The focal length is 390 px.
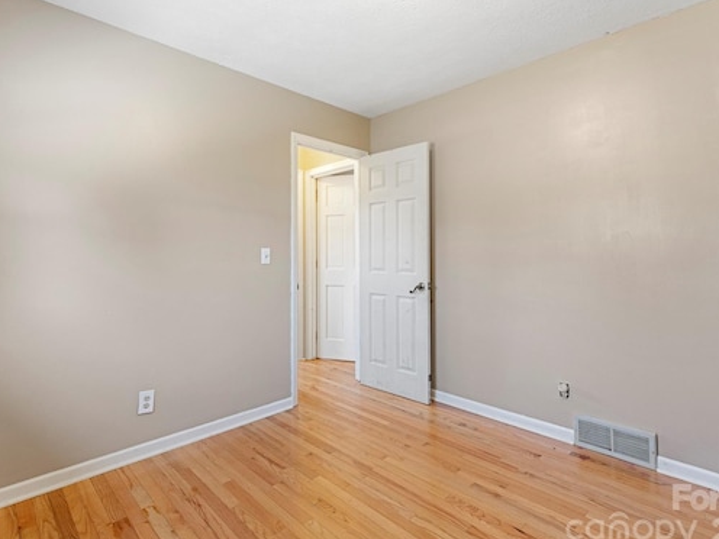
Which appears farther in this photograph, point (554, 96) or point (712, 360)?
point (554, 96)

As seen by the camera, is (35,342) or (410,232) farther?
(410,232)

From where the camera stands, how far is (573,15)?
2039 mm

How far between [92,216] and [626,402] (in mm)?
3093

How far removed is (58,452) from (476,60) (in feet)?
10.7

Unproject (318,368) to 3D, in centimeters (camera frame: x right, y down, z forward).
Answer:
(-43, 102, 409)

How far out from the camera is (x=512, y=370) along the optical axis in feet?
8.90

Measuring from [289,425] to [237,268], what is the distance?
44.3 inches

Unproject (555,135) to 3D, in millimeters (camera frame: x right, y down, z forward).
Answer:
(1237, -848, 2459)

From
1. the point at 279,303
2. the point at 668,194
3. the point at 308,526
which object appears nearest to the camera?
the point at 308,526

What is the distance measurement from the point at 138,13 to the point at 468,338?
9.38 feet

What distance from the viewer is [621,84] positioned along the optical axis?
2195mm

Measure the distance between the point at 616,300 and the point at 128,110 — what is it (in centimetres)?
297

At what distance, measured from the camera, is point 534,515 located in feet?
5.81

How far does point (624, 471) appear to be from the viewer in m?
2.12

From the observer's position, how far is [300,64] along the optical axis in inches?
100

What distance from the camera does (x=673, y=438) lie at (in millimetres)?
2086

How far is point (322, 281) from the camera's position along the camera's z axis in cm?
441

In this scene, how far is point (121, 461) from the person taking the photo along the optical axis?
7.18ft

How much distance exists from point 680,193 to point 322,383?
9.57 ft

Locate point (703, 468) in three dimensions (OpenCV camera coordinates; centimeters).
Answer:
(172, 99, 200)

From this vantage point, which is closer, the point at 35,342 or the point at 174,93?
the point at 35,342

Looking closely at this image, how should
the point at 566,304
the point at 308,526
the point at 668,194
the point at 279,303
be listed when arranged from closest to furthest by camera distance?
the point at 308,526, the point at 668,194, the point at 566,304, the point at 279,303
